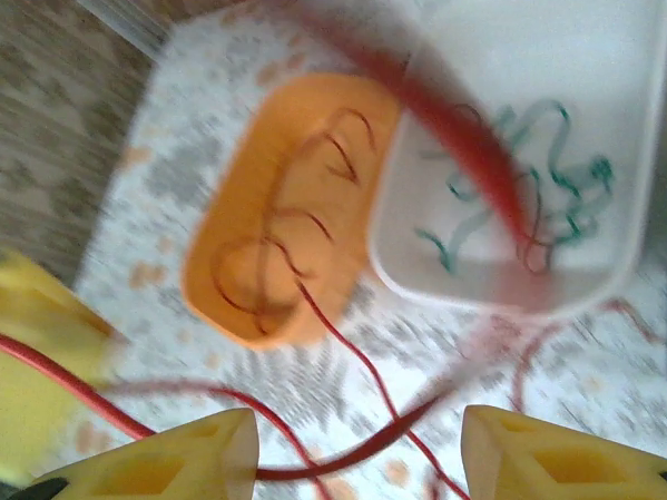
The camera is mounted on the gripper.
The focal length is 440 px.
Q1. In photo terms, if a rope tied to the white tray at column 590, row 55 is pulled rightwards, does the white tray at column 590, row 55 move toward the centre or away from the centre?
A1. away from the centre

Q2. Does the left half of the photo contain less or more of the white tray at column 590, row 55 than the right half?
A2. less

